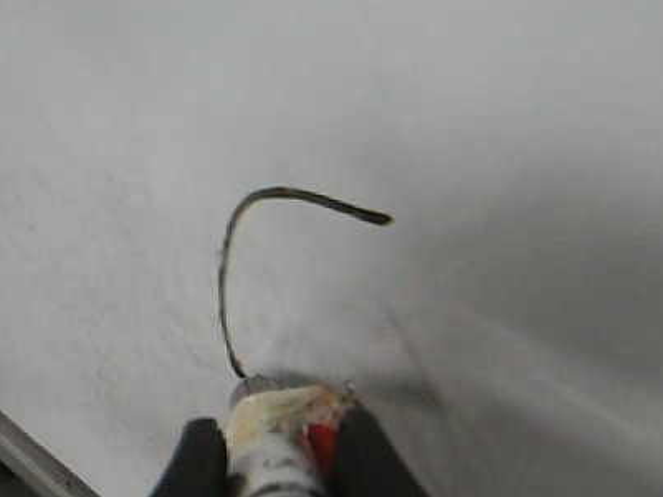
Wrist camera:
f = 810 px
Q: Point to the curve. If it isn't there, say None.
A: x=225, y=260
